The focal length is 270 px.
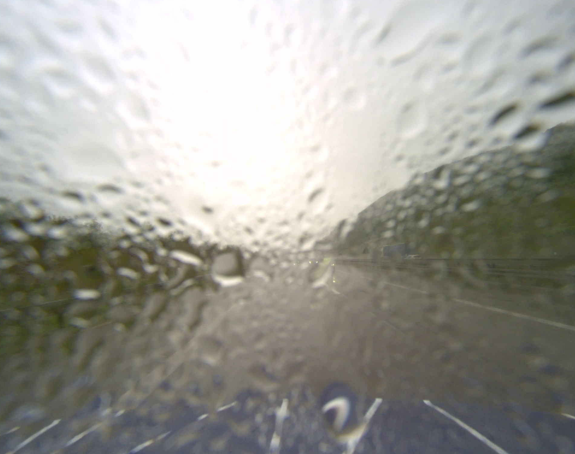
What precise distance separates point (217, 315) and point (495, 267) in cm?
1700

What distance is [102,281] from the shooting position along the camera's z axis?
46.3 ft

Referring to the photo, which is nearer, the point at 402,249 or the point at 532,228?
the point at 532,228

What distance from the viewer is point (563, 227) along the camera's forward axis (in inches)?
1528

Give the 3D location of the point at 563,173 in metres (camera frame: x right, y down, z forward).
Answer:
(61.81, -11.36, 63.81)

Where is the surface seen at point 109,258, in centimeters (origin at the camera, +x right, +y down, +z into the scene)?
(-1175, 218, 1788)

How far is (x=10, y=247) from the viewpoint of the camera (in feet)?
41.0

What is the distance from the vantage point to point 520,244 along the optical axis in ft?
140

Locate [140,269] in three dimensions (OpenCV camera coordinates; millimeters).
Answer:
(-10413, 3127, 19087)

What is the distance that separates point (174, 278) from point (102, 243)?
5.40m

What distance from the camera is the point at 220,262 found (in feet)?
130

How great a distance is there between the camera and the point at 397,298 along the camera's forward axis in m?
9.63

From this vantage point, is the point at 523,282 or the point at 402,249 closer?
the point at 523,282

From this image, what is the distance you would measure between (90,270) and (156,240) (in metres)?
12.0

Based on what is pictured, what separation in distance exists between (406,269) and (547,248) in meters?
26.0

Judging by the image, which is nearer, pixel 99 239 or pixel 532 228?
pixel 99 239

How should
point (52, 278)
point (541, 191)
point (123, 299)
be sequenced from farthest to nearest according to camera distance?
1. point (541, 191)
2. point (52, 278)
3. point (123, 299)

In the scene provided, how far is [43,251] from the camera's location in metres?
13.8

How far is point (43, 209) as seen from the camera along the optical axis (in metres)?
15.4

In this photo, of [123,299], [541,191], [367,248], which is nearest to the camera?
[123,299]

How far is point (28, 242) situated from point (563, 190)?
84.5m

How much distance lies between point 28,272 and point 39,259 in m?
1.85

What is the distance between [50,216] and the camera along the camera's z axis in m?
16.4
